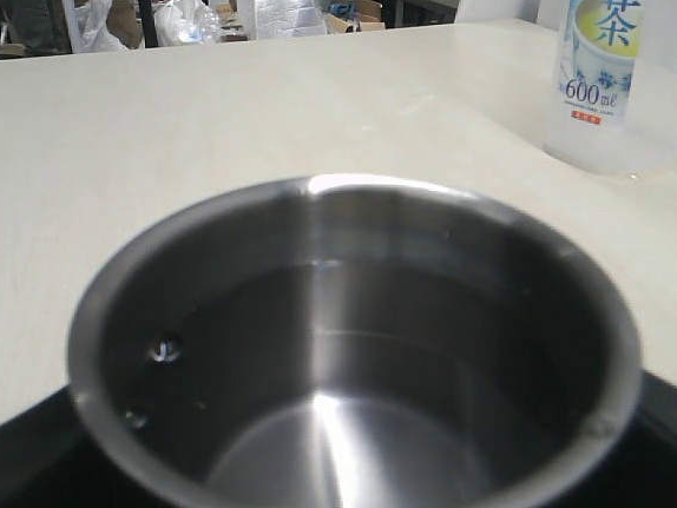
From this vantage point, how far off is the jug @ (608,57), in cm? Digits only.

26.8

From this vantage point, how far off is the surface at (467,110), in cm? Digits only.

37.9

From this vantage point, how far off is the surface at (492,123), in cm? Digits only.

36.0

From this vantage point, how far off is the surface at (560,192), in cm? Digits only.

28.0

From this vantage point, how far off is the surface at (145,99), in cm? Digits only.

39.8

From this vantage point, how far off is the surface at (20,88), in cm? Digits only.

41.7

